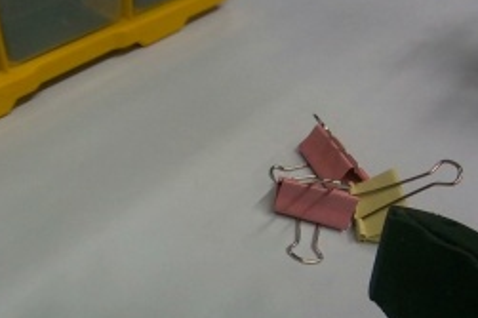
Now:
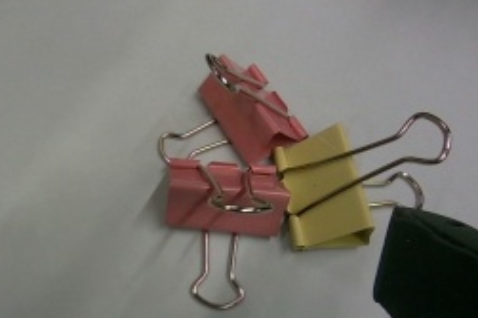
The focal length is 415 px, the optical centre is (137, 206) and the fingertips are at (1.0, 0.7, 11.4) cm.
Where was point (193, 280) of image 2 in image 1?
[289, 245]
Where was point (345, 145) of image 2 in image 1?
[396, 179]
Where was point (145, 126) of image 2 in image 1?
[261, 160]
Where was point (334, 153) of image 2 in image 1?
[388, 183]
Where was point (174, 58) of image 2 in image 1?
[282, 128]
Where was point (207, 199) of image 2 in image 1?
[303, 195]
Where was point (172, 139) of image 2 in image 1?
[278, 170]
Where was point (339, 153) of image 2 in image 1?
[392, 183]
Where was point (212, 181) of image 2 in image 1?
[306, 186]
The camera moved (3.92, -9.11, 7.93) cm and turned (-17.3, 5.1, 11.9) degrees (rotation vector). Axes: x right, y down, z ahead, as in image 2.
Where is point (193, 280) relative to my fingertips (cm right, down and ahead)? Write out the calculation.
Match in image 1: (289, 245)
Lens distortion: small
With the camera's turn undone = (289, 245) rotated by (17.3, -5.1, -11.9) degrees = (244, 91)
Disparity in y = 91 - 280 = -189 px
Pixels from centre = 91 - 206 = -115 px
Depth = (focal length * move down - pixels from centre * move ahead) / disparity = (415 * (-9.11) - (-115) * 7.93) / (-189) = (-3780.65 - (-911.95)) / (-189) = -2868.7 / (-189) = 15.2 cm
Right of the camera = (x - centre x) * depth / focal length = (193 - 137) * 15.2 / 415 = 2.1 cm
Down from the camera = (y - centre y) * depth / focal length = (280 - 206) * 15.2 / 415 = 2.7 cm
Offset = (right, down, depth) - fingertips = (2.1, 2.7, 15.2) - (1.0, 0.7, 11.4) = (1.1, 2.0, 3.8) cm
Between the fingers? no
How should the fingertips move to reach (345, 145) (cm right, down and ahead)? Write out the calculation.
Match in image 1: (396, 179)
Lens distortion: small
With the camera's turn undone = (396, 179) rotated by (17.3, -5.1, -11.9) degrees = (342, -1)
Disparity in y = -1 - 145 = -146 px
Pixels from centre = -1 - 206 = -207 px
Depth = (focal length * move down - pixels from centre * move ahead) / disparity = (415 * (-9.11) - (-207) * 7.93) / (-146) = (-3780.65 - (-1641.51)) / (-146) = -2139.14 / (-146) = 14.7 cm
Right of the camera = (x - centre x) * depth / focal length = (345 - 137) * 14.7 / 415 = 7.4 cm
Down from the camera = (y - centre y) * depth / focal length = (145 - 206) * 14.7 / 415 = -2.2 cm
Offset = (right, down, depth) - fingertips = (7.4, -2.2, 14.7) - (1.0, 0.7, 11.4) = (6.4, -2.9, 3.3) cm
Between the fingers? no
